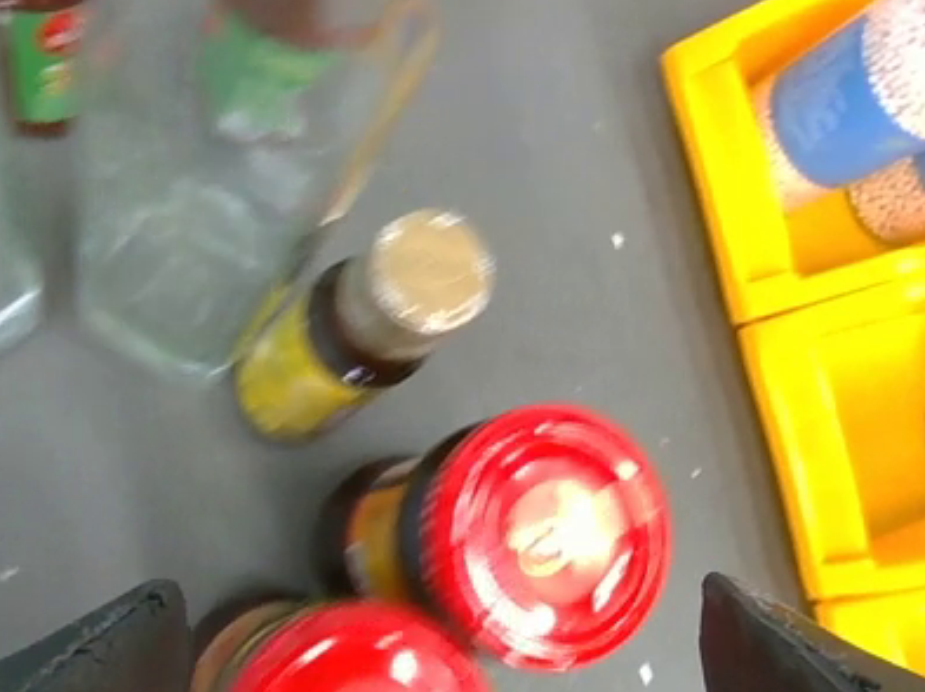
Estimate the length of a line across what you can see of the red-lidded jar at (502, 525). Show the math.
True size: about 6.0 cm
Edges: (459, 630), (551, 406)
Size in the image = sqrt((551 - 459)^2 + (630 - 406)^2) = 242 px
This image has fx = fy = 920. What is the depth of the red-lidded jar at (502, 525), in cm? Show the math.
Depth = focal length * true size / size in the image = 920 * 6.0 / 242 = 22.8 cm
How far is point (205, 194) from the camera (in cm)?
18.5
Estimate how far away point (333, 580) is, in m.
0.33
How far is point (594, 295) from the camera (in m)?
0.39
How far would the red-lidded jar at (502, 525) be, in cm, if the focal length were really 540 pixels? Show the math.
Depth = focal length * true size / size in the image = 540 * 6.0 / 242 = 13.4 cm
